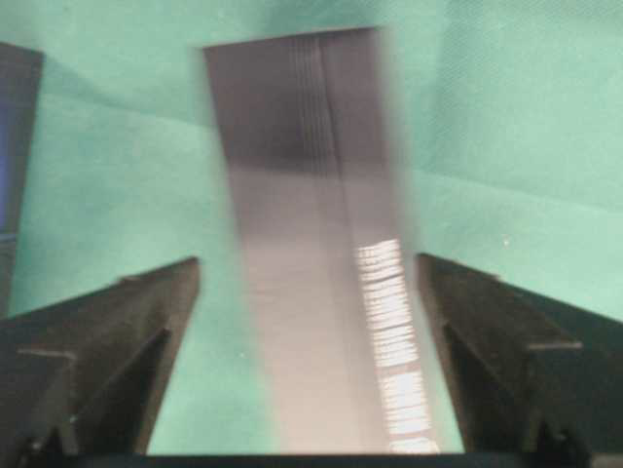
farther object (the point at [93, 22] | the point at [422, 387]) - The point at [93, 22]
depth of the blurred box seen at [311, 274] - 18.2 centimeters
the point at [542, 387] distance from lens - 8.7 centimeters
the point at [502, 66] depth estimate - 24.7 centimeters
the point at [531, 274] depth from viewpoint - 26.8 centimeters
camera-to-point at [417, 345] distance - 18.6 centimeters
